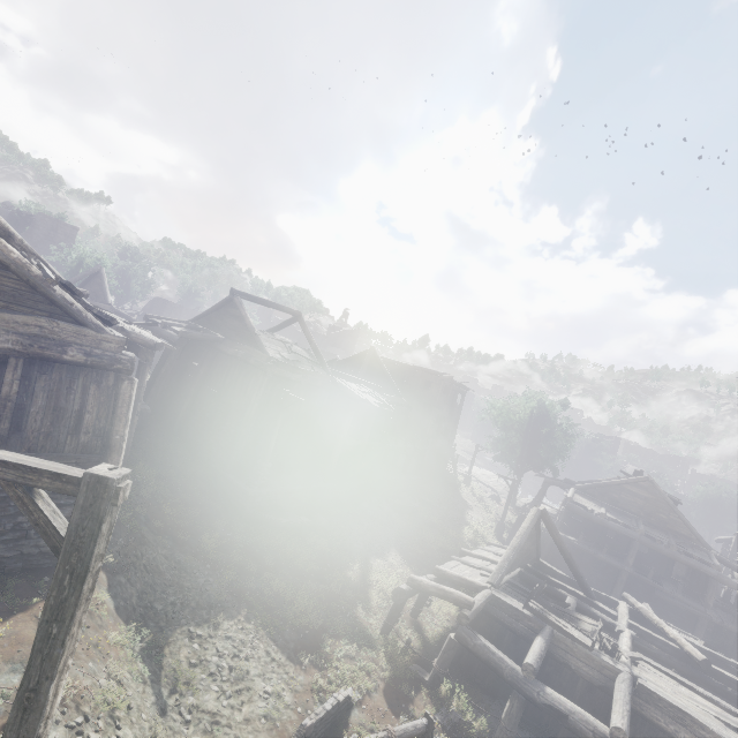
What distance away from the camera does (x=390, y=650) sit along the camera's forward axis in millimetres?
12812

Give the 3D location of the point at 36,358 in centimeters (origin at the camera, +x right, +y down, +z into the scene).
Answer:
(-690, -23, 766)

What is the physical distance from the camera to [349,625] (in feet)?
44.6

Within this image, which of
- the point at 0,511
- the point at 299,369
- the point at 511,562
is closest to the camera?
the point at 0,511

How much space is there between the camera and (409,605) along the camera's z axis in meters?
16.4

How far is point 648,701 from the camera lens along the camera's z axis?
10938mm

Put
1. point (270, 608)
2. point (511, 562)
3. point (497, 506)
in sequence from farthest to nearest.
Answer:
point (497, 506), point (511, 562), point (270, 608)

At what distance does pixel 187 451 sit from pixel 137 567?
8.63 metres

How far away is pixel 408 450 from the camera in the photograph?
28.0m

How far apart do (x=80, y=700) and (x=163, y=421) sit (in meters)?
16.5

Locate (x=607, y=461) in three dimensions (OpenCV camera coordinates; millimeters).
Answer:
(43680, 17028, 67688)

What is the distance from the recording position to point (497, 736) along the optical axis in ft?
35.7

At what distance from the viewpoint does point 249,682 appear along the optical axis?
32.6ft

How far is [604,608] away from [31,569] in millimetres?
21372

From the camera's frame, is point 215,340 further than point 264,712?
Yes

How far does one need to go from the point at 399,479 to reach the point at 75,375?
21.8m

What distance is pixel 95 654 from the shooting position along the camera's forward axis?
7.64m

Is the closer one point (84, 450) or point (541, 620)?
point (84, 450)

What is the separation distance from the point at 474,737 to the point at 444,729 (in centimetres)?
92

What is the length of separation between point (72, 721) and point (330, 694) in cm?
689

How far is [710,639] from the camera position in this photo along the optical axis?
2573 centimetres

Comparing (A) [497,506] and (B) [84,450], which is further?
(A) [497,506]

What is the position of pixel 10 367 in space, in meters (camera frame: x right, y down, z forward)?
(-7.16, -0.03, 7.38)
